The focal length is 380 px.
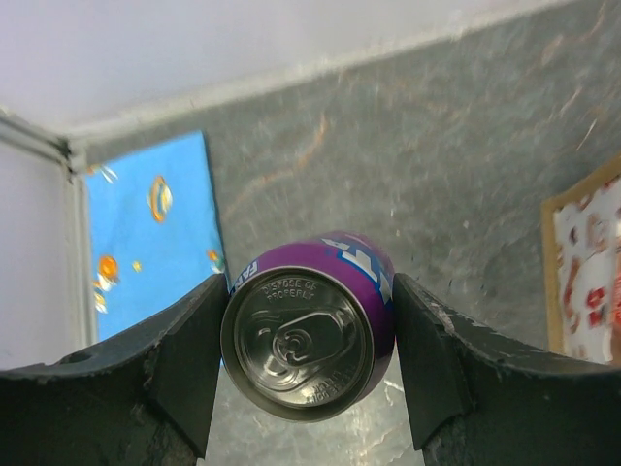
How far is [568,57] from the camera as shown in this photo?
1.347 ft

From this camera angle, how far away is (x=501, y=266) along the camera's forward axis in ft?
1.278

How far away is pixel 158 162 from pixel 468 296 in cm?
40.3

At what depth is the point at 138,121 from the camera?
1.713 ft

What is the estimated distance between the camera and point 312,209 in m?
0.444

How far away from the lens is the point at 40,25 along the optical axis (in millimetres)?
366

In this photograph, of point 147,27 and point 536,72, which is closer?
point 147,27

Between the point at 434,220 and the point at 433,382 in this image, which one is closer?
the point at 433,382

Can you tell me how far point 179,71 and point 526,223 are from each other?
433mm

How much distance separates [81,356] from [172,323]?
2.3cm

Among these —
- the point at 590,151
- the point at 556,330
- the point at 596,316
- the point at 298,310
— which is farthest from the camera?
the point at 590,151

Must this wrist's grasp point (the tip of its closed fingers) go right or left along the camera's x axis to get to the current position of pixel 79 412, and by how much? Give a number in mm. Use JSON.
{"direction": "left", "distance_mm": 32}

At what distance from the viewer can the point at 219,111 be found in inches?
19.45

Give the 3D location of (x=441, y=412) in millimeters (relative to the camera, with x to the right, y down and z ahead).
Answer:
(30, 43, 90)

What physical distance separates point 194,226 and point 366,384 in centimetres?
37.7

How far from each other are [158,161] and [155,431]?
460 mm

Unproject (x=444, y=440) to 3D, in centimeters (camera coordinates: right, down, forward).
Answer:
(3.0, 4.9, 8.8)

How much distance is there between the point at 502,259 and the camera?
39.0 cm

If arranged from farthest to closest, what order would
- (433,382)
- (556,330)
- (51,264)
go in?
(51,264)
(556,330)
(433,382)

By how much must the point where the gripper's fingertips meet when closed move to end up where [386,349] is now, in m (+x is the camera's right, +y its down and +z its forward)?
(0.027, 0.021, -0.019)

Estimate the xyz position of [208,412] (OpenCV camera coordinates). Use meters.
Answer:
(-0.033, 0.054, 0.114)

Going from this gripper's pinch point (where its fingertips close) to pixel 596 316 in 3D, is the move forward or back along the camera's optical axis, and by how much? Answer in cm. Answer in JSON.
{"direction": "forward", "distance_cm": 12.1}

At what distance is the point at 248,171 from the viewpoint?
470 millimetres

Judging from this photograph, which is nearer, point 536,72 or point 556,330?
point 556,330

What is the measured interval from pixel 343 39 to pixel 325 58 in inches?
1.30

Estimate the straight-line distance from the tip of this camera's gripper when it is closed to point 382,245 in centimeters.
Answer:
28.1

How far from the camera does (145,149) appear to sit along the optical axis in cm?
51.1
